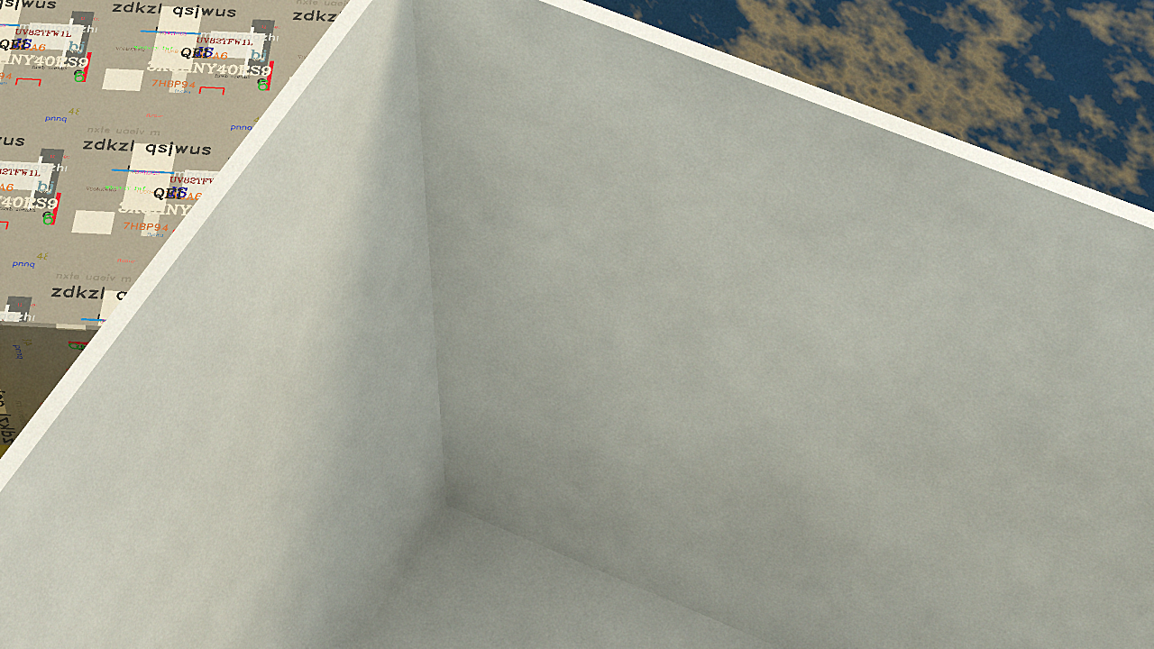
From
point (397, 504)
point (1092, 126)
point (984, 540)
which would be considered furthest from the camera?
point (1092, 126)

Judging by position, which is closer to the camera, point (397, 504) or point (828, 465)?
point (828, 465)

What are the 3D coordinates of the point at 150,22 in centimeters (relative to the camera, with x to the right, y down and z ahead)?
(-12.3, -8.7, 91.9)

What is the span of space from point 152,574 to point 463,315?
133 millimetres

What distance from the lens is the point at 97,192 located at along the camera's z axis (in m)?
0.880

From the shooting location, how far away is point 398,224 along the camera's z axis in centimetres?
76.7

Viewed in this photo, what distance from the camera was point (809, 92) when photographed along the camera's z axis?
683mm

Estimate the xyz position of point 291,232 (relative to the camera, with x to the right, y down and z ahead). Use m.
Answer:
(-0.063, -0.020, 0.707)

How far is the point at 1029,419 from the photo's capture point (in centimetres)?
72.7

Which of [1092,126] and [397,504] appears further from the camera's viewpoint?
[1092,126]

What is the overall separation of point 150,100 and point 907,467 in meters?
0.261

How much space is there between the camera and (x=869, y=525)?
0.790 m

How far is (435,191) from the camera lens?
2.536ft

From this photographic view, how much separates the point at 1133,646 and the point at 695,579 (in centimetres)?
12.7

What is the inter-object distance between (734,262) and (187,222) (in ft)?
0.456

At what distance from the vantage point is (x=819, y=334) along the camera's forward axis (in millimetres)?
742

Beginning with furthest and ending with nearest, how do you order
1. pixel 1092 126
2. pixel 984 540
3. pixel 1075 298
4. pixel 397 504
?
pixel 1092 126 → pixel 397 504 → pixel 984 540 → pixel 1075 298

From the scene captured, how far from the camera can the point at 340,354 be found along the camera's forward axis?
763 millimetres

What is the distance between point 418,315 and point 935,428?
13.9 centimetres

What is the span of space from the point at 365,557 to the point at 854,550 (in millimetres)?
129

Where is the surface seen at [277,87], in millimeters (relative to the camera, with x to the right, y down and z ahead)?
(-85, -67, 903)

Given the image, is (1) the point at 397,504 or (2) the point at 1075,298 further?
(1) the point at 397,504

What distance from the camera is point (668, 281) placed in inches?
29.71
